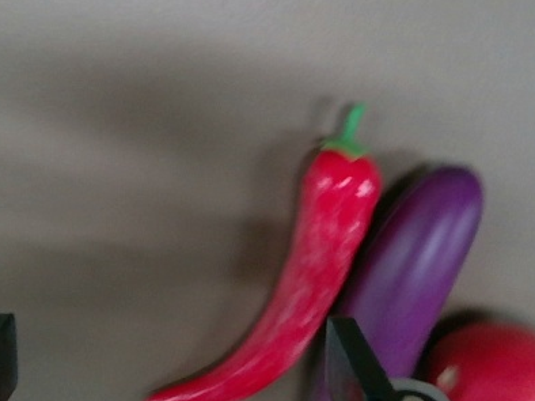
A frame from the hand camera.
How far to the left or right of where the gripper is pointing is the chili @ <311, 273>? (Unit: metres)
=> Best guess: 0.055 m to the right.
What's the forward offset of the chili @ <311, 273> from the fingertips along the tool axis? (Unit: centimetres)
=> The chili @ <311, 273>: 6.2 cm.
